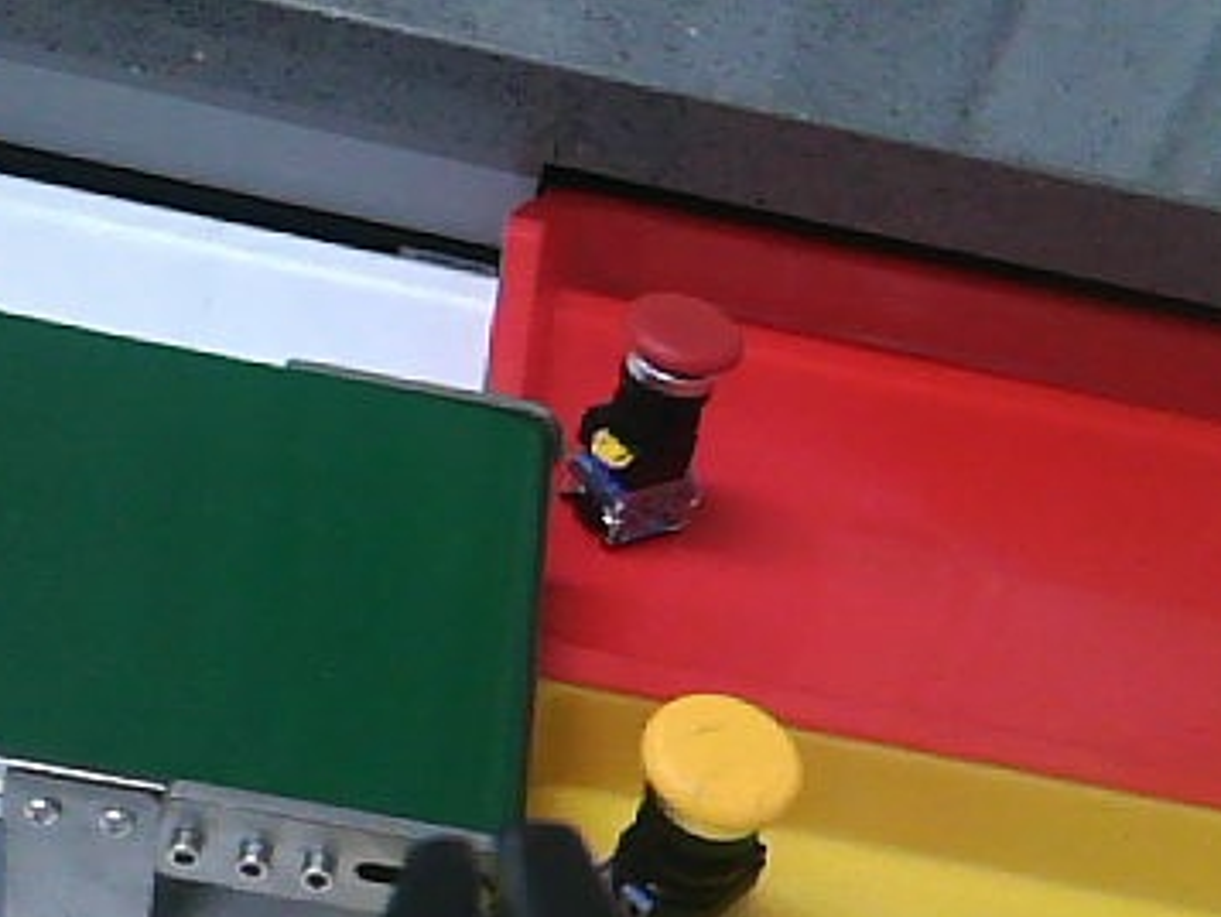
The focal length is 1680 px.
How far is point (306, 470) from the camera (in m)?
0.436
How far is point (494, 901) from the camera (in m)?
0.101
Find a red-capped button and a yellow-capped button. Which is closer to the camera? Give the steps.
Red-capped button: at (685, 337), depth ≈ 50.2 cm
Yellow-capped button: at (723, 768), depth ≈ 38.0 cm
Compare the depths: 38.0 < 50.2
Answer: yellow-capped button
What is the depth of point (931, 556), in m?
0.565
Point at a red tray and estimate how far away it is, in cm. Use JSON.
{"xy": [1034, 528], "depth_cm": 58.7}
